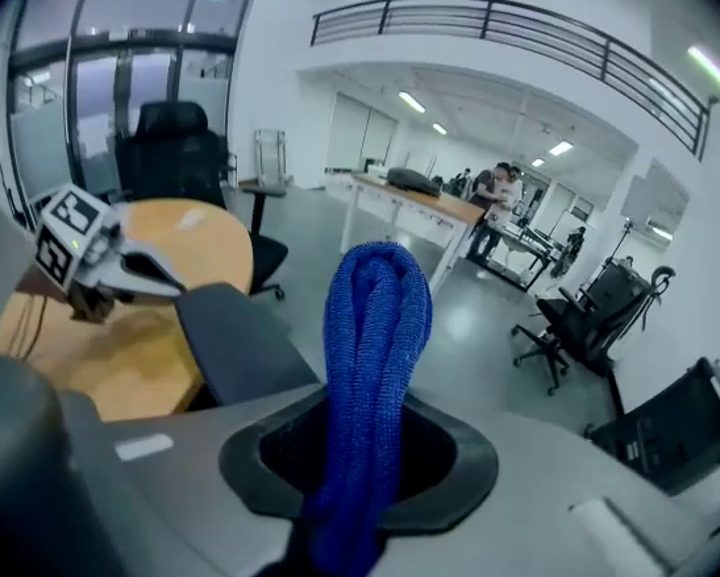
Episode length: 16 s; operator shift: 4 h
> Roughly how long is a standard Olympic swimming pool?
A standard Olympic swimming pool is 50 metres long.
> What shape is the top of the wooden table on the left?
Rounded
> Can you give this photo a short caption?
Folded blue fabric in a bright office
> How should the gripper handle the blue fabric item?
Grip it firmly but gently, and lift it slowly so it doesn't snag or slip.
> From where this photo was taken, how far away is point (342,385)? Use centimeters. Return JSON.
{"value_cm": 8.2}
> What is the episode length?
16 s
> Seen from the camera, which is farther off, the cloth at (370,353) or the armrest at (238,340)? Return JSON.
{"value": "armrest"}
